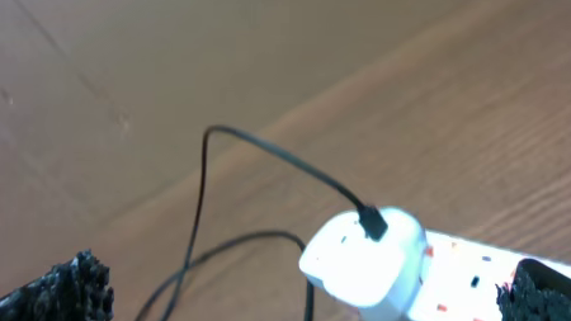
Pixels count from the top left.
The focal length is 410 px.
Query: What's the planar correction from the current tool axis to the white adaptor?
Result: Slide 6.2 cm to the right and 11.7 cm down.
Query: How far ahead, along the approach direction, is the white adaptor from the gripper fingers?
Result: About 11.8 cm, forward only.
